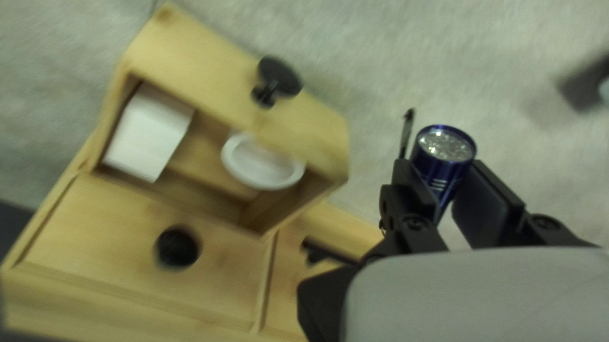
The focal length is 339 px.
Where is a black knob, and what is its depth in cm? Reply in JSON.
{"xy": [178, 246], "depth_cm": 23.1}
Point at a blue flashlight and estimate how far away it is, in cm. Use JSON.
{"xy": [442, 155], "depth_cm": 14.6}
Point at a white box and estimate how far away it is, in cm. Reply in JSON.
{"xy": [149, 133], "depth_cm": 23.9}
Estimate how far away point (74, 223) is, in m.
0.224
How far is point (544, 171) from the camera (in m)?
0.312
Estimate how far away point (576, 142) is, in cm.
28.3
